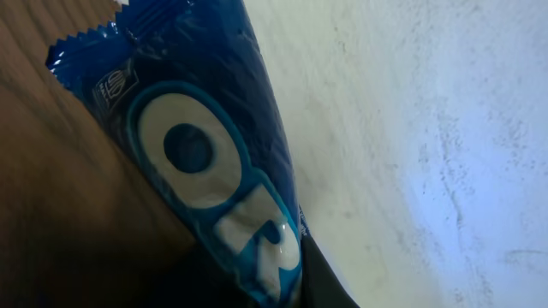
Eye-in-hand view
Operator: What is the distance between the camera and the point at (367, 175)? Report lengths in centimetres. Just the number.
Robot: 14.1
